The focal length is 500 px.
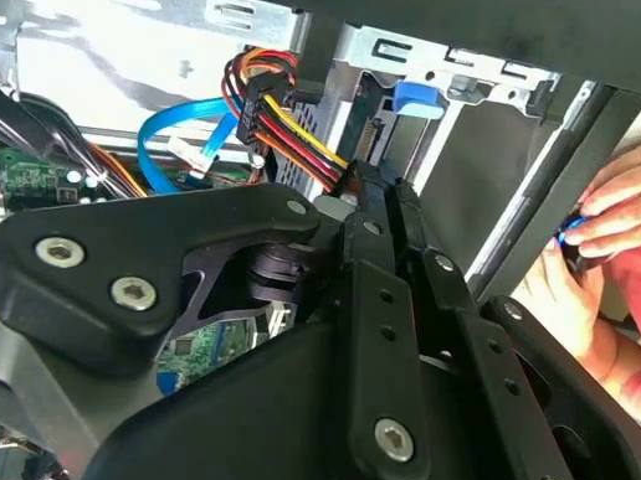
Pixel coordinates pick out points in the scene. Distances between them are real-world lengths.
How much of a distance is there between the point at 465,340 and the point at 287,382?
36 millimetres

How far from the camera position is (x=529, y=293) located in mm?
502

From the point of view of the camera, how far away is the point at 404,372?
75mm

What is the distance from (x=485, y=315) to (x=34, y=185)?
291 mm

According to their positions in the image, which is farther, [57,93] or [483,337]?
[57,93]

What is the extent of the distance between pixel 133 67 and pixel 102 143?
5.3cm

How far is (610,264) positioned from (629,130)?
13.40 inches

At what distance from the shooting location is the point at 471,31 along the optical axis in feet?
0.45

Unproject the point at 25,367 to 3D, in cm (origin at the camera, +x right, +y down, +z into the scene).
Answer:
(-4.0, 1.8, 6.9)

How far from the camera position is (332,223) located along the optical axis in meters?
0.12

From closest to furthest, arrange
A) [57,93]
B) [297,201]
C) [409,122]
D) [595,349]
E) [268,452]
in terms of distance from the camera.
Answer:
1. [268,452]
2. [297,201]
3. [409,122]
4. [57,93]
5. [595,349]

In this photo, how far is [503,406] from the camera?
7.7cm

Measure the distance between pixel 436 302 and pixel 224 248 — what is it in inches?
1.84

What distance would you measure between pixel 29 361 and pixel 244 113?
0.11 m

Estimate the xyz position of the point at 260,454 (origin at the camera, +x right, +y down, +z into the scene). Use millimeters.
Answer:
(-7, 27, 62)

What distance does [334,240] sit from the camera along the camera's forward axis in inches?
4.55

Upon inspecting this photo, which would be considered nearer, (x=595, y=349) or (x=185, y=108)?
(x=185, y=108)

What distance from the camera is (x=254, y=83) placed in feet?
0.50

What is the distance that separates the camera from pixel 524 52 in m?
0.15

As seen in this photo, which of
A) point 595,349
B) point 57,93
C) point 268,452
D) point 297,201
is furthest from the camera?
point 595,349

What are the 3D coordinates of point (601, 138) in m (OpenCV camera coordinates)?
(0.106, -0.038, 0.179)

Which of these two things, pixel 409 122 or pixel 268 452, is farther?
pixel 409 122

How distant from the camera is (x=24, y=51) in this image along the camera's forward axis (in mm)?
271
